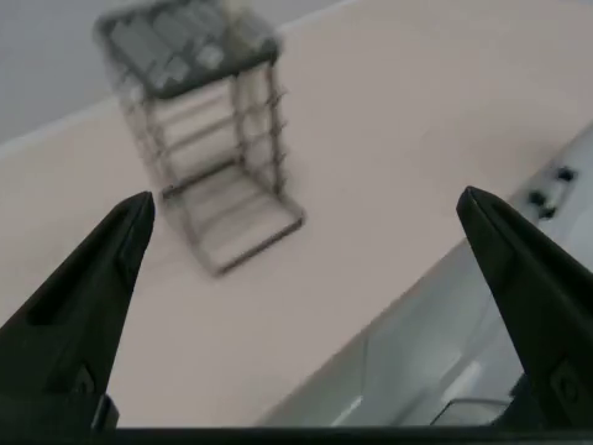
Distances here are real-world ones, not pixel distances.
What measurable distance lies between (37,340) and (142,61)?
300 mm

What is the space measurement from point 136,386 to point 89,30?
541 mm

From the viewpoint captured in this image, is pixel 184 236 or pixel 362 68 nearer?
pixel 184 236

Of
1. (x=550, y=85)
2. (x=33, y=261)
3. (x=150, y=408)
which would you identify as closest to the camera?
(x=150, y=408)

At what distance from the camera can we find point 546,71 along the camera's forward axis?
61.9 centimetres

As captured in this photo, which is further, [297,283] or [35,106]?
[35,106]

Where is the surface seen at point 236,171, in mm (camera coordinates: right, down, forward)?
(-74, -61, 486)

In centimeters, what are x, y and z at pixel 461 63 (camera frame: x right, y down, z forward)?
(26.2, -25.4, 65.8)

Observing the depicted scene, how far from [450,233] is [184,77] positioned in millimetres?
276

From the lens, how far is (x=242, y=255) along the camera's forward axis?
388 millimetres

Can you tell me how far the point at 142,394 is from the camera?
0.300 m

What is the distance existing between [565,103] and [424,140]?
211 mm

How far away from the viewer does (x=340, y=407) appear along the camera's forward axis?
41.6 centimetres

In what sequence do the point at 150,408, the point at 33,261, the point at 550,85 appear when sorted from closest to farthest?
the point at 150,408, the point at 33,261, the point at 550,85

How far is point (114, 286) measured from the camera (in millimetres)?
94

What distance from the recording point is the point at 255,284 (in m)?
0.365

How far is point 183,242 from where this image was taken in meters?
0.410

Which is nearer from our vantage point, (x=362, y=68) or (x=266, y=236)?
(x=266, y=236)

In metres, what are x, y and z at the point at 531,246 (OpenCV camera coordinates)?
(0.058, 0.006, 0.103)

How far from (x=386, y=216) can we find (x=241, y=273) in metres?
0.157

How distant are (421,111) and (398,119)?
37mm

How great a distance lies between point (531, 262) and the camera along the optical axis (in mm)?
95

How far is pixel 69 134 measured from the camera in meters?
0.591
